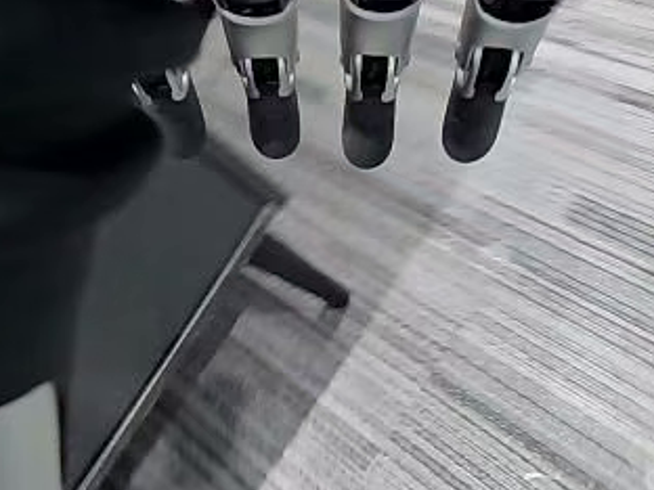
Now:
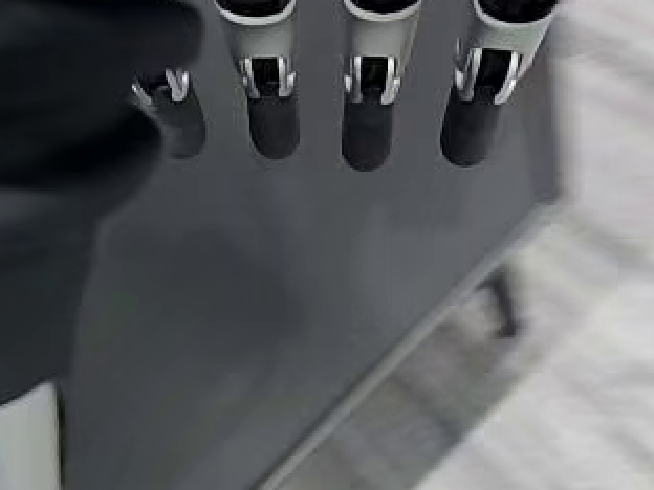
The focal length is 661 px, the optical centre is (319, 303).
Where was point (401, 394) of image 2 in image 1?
[254, 379]
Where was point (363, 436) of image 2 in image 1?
[228, 425]
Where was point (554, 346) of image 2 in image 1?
[373, 310]
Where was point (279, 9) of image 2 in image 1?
on the gripper
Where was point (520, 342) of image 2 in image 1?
[346, 312]
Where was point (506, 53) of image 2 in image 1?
on the gripper
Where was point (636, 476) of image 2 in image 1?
[452, 412]
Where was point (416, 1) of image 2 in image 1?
on the gripper
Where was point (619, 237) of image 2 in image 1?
[417, 198]
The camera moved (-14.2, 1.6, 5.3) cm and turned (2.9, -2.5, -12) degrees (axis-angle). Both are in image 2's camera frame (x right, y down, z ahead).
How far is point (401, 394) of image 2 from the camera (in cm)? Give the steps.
Same point in image 1: (254, 379)
Lens distortion: small
Without the rotation = (254, 379) rotated by (-2.9, 2.5, 12) degrees = (265, 400)
Disparity in x = 265 - 401 = -136 px
Pixels from centre = 265 - 319 = -54 px
Depth = (focal length * move right - pixels from centre * move ahead) / disparity = (661 * (-14.2) - (-54) * 5.3) / (-136) = (-9386.2 - (-286.2)) / (-136) = -9100 / (-136) = 66.9 cm
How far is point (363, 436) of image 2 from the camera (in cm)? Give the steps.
Same point in image 1: (228, 425)
Lens distortion: small
Without the rotation = (228, 425) rotated by (-2.9, 2.5, 12) degrees = (229, 440)
Disparity in x = 229 - 363 = -134 px
Pixels from centre = 229 - 319 = -90 px
Depth = (focal length * move right - pixels from centre * move ahead) / disparity = (661 * (-14.2) - (-90) * 5.3) / (-134) = (-9386.2 - (-477)) / (-134) = -8909.2 / (-134) = 66.5 cm
